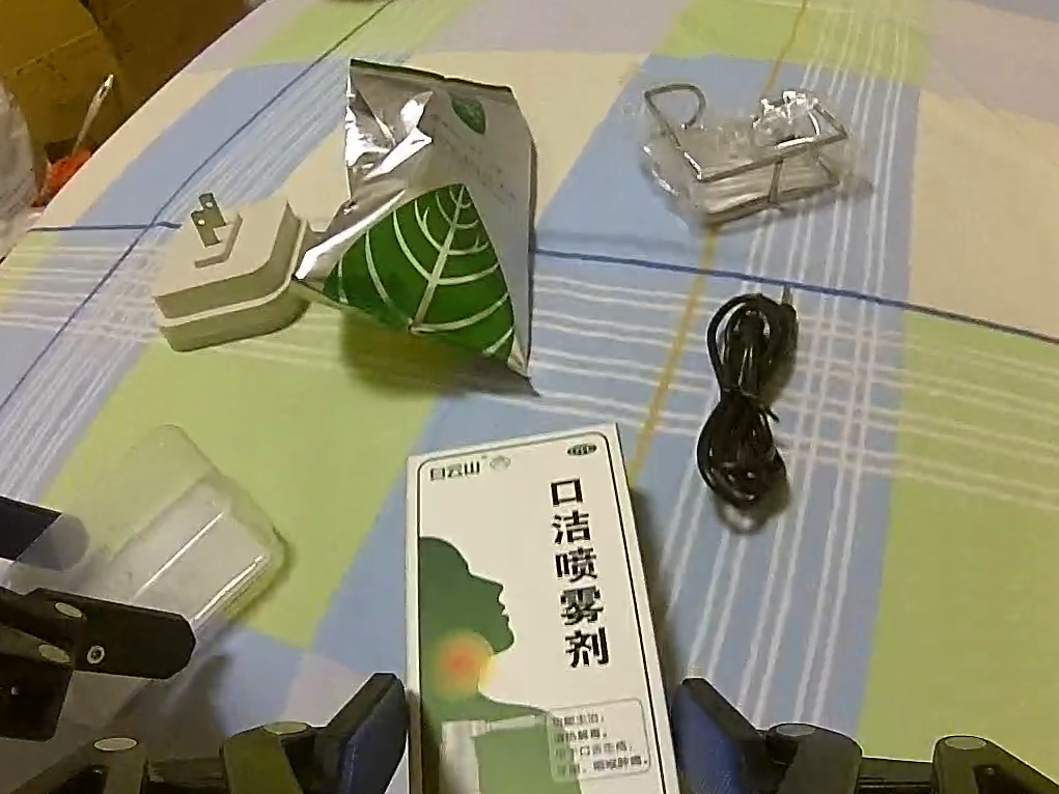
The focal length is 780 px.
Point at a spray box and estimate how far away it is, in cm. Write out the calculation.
Pixel: (541, 731)
Edge pixels: (409, 677), (657, 652)
Apparent size = √((657 - 409)² + (677 - 652)²) = 249 px
Physical size ≈ 4.7 cm
Distance from the camera = focal length × physical size / apparent size = 780 × 4.7 / 249 = 14.7 cm
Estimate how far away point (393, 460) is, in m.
0.245
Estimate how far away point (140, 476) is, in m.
0.260
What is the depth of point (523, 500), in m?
0.161
